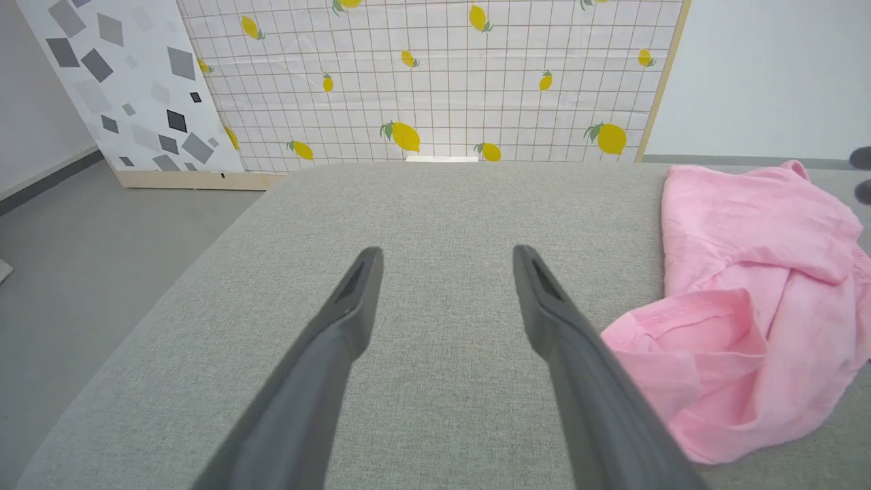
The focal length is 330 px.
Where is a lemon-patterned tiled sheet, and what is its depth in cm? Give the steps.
Position in the image: (352, 80)
Opposite edges: (209, 86), (657, 86)
Size in the image = 657 − 209 = 448 px
Physical size ≈ 123.4 cm
Distance = focal length × physical size ÷ size in the image = 330 × 123.4 ÷ 448 = 90.9 cm
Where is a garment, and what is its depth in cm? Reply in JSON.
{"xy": [742, 352], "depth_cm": 19.1}
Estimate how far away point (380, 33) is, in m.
0.825
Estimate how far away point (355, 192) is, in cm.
42.5
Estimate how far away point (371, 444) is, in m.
0.197
